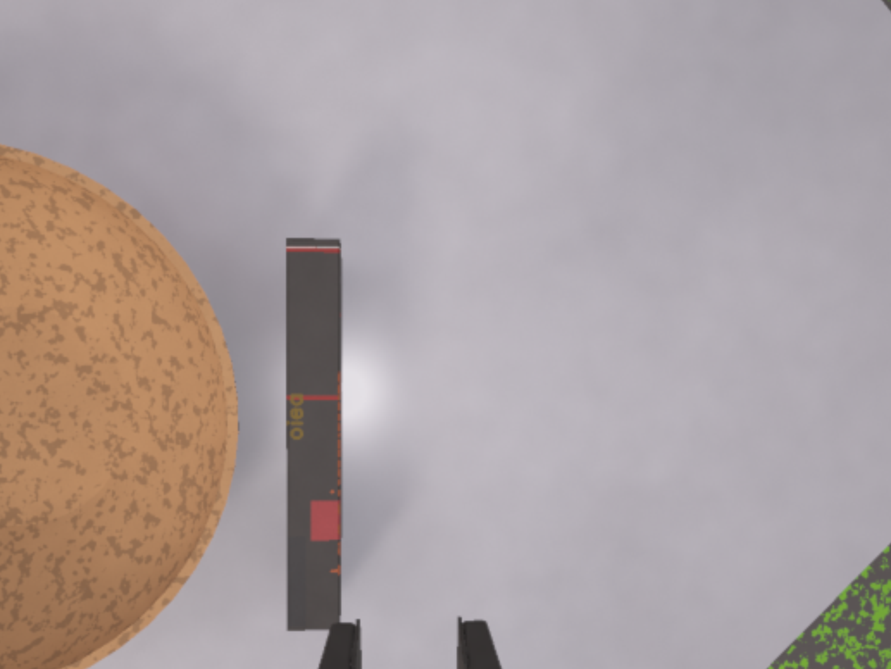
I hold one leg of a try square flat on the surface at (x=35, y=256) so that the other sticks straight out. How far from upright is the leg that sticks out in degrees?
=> roughly 32°
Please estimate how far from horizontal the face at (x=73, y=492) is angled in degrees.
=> roughly 0°
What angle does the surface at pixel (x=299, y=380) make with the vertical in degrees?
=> roughly 90°
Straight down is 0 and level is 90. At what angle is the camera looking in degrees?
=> roughly 9°
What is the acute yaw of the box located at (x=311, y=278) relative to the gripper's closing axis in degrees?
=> roughly 89°
